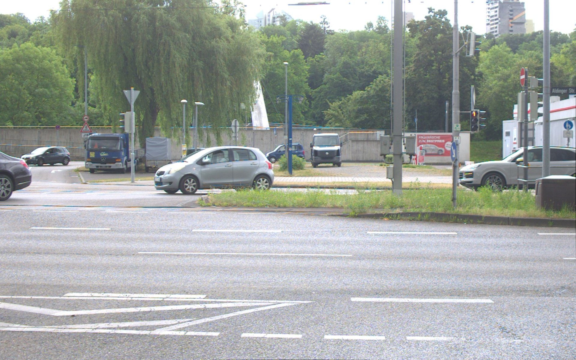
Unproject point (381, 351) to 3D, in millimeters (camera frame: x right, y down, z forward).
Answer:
(753, 1368, 8094)

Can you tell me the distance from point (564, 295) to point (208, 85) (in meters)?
58.9

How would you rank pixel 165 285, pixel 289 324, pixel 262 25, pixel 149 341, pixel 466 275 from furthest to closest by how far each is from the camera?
1. pixel 262 25
2. pixel 466 275
3. pixel 165 285
4. pixel 289 324
5. pixel 149 341

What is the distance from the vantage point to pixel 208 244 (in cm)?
1621

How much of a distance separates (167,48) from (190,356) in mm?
62425

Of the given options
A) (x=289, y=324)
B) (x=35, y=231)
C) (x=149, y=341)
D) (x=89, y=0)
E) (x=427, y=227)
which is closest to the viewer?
(x=149, y=341)

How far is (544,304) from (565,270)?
2.96 meters

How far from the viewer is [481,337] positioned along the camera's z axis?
8817 mm

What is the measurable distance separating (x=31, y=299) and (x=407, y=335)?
4.05 meters

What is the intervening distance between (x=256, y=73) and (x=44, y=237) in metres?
54.8

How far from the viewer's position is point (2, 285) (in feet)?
38.0

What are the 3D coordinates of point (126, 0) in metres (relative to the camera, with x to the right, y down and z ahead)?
(-10.64, -11.62, 68.39)

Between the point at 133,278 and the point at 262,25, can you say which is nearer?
the point at 133,278

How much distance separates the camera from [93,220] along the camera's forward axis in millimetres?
19996

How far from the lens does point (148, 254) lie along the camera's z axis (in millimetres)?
14745

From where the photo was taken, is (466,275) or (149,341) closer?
(149,341)

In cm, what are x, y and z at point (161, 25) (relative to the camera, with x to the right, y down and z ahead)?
(-826, -996, 6839)

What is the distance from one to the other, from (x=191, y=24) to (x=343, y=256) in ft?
183

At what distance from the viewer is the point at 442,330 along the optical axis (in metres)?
9.16

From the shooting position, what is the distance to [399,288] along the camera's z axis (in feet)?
38.6

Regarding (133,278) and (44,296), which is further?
(133,278)

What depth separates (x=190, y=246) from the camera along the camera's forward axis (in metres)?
15.8

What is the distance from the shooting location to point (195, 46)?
68967 mm
